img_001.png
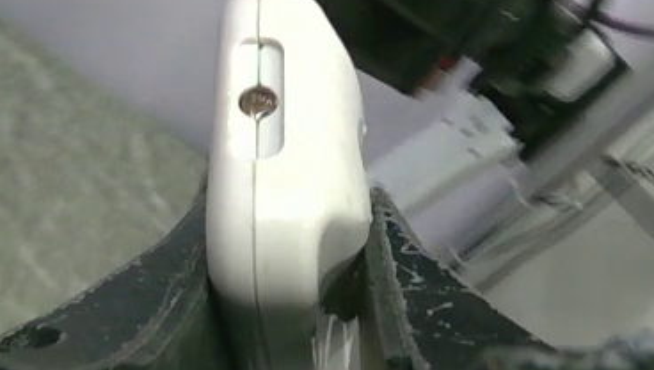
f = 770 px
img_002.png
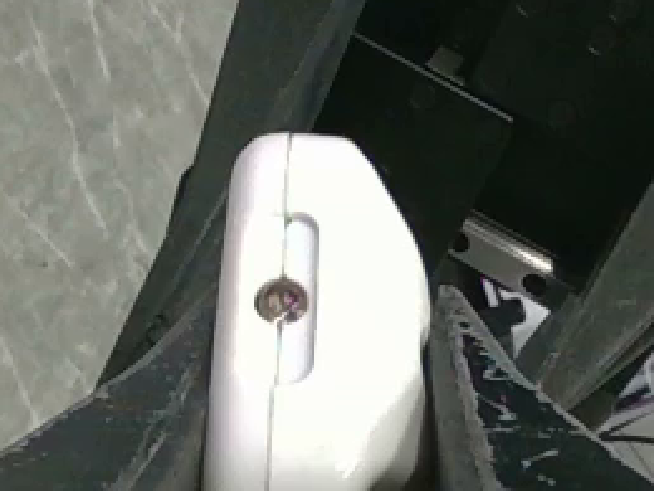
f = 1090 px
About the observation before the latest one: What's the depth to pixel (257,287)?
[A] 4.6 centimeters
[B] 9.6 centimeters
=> B
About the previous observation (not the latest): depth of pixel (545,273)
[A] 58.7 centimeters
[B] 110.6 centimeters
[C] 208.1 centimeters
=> B
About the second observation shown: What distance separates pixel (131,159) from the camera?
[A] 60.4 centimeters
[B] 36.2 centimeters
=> A
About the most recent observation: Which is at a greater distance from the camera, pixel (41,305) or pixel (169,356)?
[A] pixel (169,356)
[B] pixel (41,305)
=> B
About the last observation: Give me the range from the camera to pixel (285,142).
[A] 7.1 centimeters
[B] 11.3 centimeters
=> B
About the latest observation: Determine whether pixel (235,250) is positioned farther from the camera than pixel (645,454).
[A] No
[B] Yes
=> A
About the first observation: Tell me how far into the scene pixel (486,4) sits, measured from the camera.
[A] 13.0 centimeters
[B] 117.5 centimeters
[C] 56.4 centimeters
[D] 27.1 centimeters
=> D
